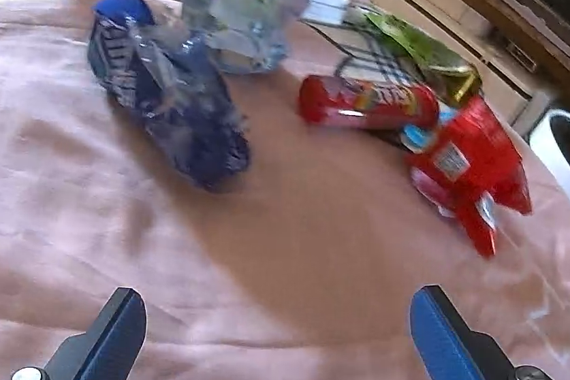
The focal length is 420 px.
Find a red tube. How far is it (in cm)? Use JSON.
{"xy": [368, 107], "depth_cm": 29.1}
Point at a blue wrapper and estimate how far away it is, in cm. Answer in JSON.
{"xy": [170, 104], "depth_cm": 21.4}
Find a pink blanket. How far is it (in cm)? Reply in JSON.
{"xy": [0, 193], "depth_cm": 17.9}
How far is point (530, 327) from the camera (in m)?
0.233
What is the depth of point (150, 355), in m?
0.159
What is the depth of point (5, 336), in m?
0.138
